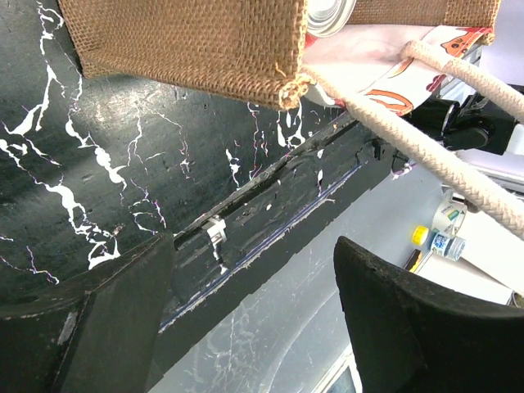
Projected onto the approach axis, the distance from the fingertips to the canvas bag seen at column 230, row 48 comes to 0.028 m.
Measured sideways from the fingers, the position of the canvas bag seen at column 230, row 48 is 0.007 m to the left.
